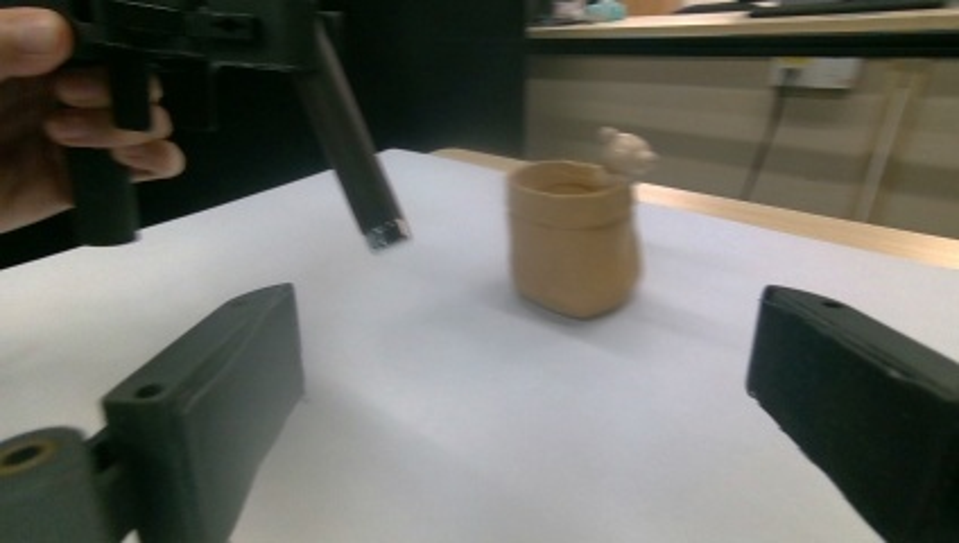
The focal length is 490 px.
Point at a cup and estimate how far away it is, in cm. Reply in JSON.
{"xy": [573, 243], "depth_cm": 27.5}
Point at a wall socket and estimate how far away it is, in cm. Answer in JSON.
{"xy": [824, 73], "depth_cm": 115.3}
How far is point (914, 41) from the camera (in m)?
0.98
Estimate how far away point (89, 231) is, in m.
0.22
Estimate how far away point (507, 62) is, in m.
1.38
